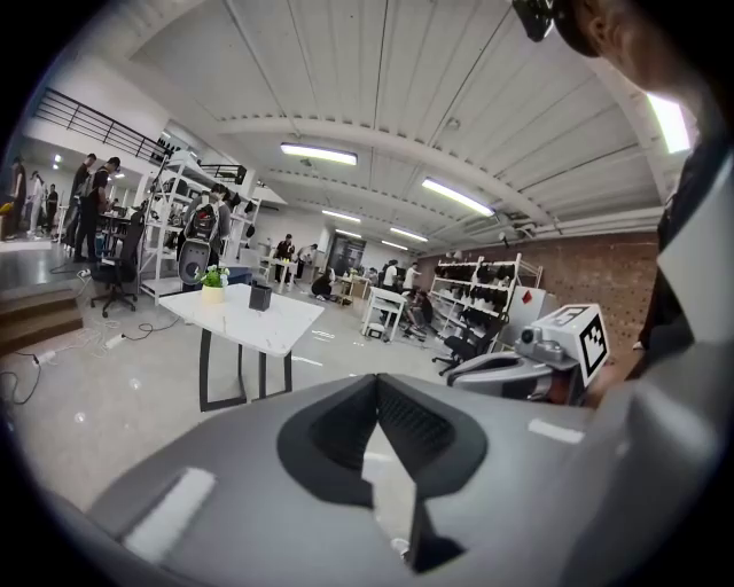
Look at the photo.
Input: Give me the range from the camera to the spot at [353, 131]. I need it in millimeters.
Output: Depth: 1721 millimeters.
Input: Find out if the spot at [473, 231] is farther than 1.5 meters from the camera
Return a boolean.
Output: true
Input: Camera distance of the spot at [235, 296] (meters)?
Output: Maybe 0.887 meters.
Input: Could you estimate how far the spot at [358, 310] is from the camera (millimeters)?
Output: About 4513 millimeters.
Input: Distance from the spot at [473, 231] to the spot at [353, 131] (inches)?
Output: Roughly 123.1 inches in a straight line.
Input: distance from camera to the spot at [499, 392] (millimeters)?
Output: That's 127 millimeters.
